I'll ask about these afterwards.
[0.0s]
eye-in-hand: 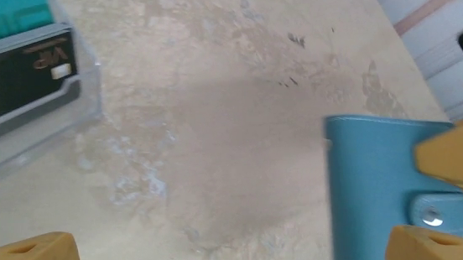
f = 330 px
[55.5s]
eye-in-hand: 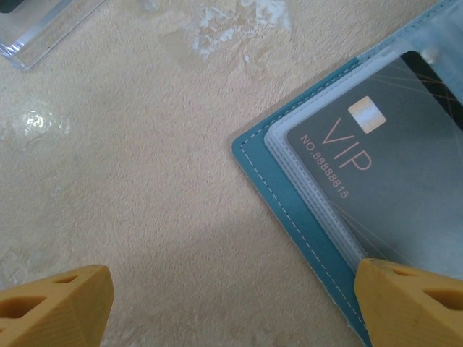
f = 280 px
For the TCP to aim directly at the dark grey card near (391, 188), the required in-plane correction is 5.4 cm right and 2.6 cm up.
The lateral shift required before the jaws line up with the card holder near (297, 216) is 2.4 cm right.
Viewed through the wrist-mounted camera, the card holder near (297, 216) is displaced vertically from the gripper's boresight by 1.2 cm up.
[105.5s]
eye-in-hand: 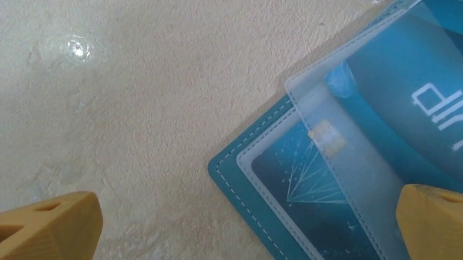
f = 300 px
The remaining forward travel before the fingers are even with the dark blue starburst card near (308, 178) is 1.3 cm.
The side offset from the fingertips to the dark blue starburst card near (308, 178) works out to 2.2 cm right.
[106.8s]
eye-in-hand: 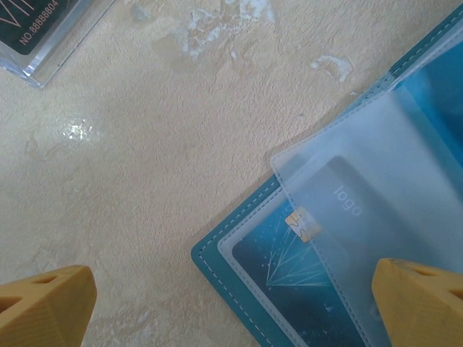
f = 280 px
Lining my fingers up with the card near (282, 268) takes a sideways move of 1.9 cm right.
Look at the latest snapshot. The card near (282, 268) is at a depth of 10.4 cm.
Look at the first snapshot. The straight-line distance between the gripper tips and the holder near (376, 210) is 10.5 cm.
